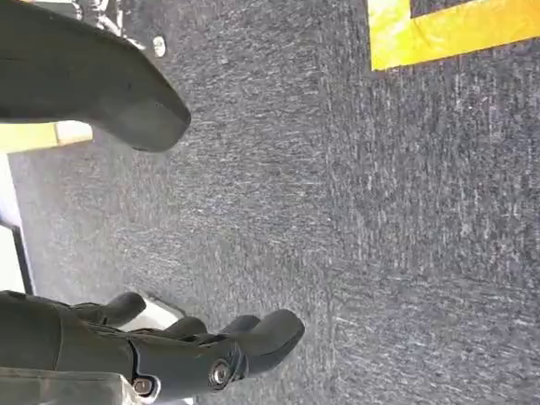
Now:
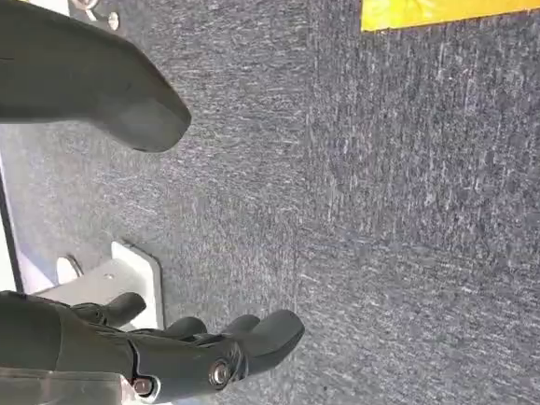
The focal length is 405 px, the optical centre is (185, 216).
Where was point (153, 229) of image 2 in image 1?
[177, 280]
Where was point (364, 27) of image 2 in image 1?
[374, 67]
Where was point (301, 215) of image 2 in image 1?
[330, 255]
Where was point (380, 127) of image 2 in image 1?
[403, 161]
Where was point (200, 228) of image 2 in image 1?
[225, 276]
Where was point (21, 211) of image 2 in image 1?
[42, 271]
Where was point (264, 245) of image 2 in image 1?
[294, 289]
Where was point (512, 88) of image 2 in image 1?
[537, 111]
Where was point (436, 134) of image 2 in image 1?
[463, 163]
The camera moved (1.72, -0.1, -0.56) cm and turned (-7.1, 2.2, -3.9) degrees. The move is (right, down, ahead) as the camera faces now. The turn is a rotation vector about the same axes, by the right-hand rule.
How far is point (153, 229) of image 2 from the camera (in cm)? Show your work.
Same point in image 1: (177, 280)
Lens distortion: small
With the camera's turn undone = (177, 280) rotated by (7.1, -2.2, 3.9) degrees = (159, 228)
Disparity in x = 159 - 153 = 6 px, too small to triangulate
Depth by eye: about 116.3 cm
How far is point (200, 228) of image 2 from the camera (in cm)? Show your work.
Same point in image 1: (225, 276)
Lens distortion: small
With the camera's turn undone = (225, 276) rotated by (7.1, -2.2, 3.9) degrees = (207, 227)
Disparity in x = 207 - 200 = 7 px, too small to triangulate
Depth by eye: about 99.5 cm
